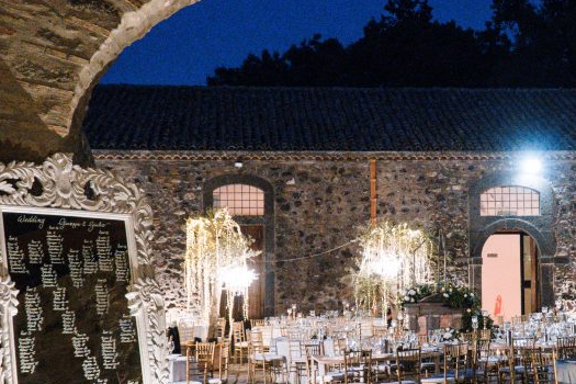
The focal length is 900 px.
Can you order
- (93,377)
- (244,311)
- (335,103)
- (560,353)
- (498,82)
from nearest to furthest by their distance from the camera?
1. (93,377)
2. (560,353)
3. (244,311)
4. (335,103)
5. (498,82)

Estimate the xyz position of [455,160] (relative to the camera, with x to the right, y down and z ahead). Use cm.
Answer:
(348, -65, 1863)

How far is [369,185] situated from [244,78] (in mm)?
14720

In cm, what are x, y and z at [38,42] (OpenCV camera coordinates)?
(-132, -79, 496)

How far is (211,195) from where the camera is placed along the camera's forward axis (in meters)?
18.5

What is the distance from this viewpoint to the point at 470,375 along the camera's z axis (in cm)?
1033

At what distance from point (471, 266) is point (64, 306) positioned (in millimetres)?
14609

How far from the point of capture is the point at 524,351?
34.9 feet

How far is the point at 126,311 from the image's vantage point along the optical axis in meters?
5.06

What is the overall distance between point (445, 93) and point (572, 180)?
4.41 m

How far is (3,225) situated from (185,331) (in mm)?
10497

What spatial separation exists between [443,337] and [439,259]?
6.66 metres

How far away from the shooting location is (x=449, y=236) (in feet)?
60.7

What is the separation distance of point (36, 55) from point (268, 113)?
15535mm

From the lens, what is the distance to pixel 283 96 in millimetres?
21678

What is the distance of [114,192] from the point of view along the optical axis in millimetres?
5101

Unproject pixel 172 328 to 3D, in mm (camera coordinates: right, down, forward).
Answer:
(-1588, 1889, 12477)

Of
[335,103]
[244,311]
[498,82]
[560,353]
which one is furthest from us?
[498,82]

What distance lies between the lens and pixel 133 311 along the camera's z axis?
16.5 feet

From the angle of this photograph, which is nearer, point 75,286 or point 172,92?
point 75,286

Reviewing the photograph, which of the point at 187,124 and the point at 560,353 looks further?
the point at 187,124

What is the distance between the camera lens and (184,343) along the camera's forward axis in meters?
13.2
